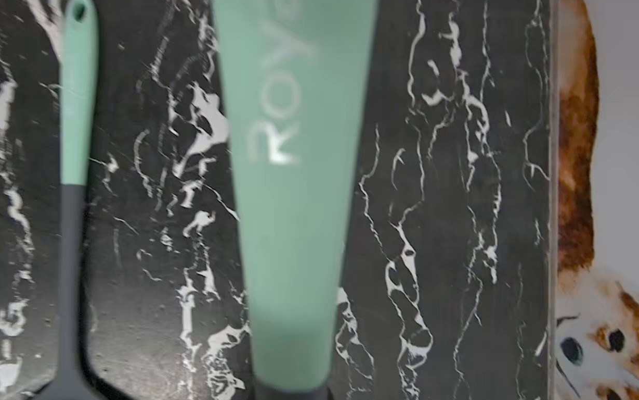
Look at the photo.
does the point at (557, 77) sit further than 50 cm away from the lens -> no
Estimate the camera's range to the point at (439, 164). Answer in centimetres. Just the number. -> 26.4
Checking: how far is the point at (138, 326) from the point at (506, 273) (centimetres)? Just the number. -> 26.9
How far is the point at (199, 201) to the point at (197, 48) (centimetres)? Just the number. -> 9.3
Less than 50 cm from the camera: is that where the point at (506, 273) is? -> yes
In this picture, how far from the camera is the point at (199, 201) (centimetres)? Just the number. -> 22.6
